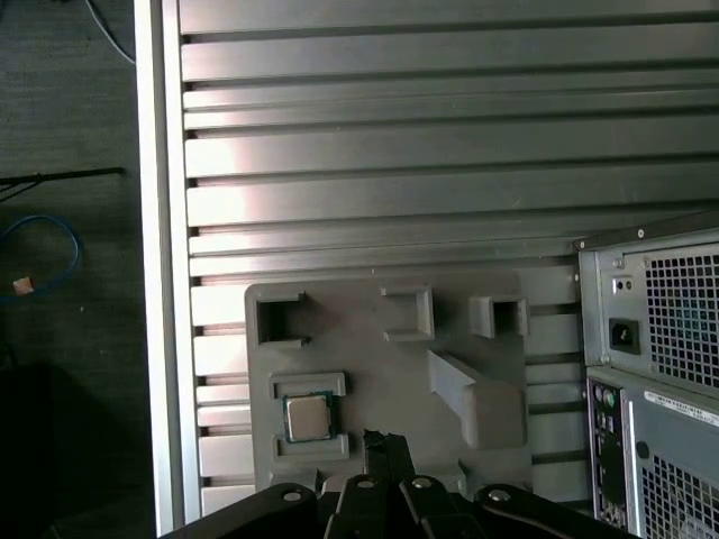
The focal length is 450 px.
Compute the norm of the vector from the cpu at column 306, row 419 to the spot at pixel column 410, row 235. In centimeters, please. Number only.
16.6

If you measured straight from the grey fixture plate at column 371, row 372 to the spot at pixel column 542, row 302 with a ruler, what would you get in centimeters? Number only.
15.1

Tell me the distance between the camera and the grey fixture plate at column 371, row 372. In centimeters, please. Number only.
35.1

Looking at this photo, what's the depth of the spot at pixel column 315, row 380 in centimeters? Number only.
33.9

